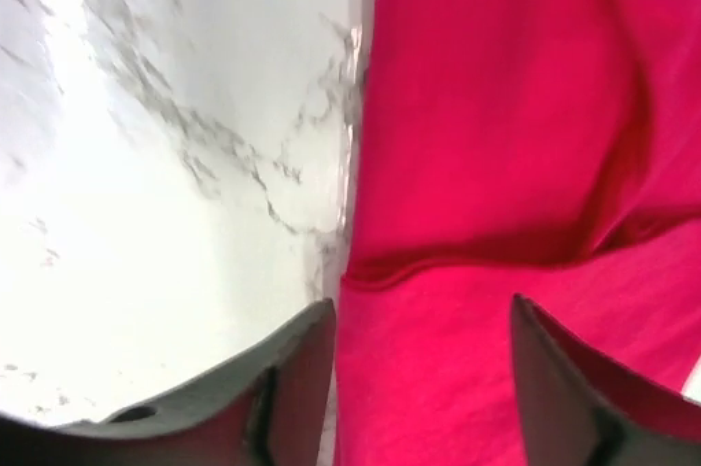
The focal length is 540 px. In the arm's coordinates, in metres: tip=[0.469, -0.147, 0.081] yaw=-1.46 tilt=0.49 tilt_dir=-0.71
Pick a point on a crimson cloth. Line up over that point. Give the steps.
Crimson cloth: at (593, 80)
Going straight down, the gripper lands at: (361, 209)
Error right in the picture ≈ 0.093 m
Error up in the picture ≈ 0.038 m
Picture right, in the arm's axes = (cos(yaw), sin(yaw)) = (cos(-1.46), sin(-1.46)) = (0.111, -0.994)
Picture up, in the arm's axes = (-sin(yaw), cos(yaw)) = (0.994, 0.111)
Move = error right × picture right + error up × picture up = 0.093 × (0.111, -0.994) + 0.038 × (0.994, 0.111) = (0.048, -0.088) m
Goal = tip + move = (0.469, -0.147) + (0.048, -0.088) = (0.517, -0.235) m
Length of the move = √(0.048² + (-0.088)²) = 0.100 m
Lined up already (within 0.02 m)? 0.100 ≥ 0.02, so no
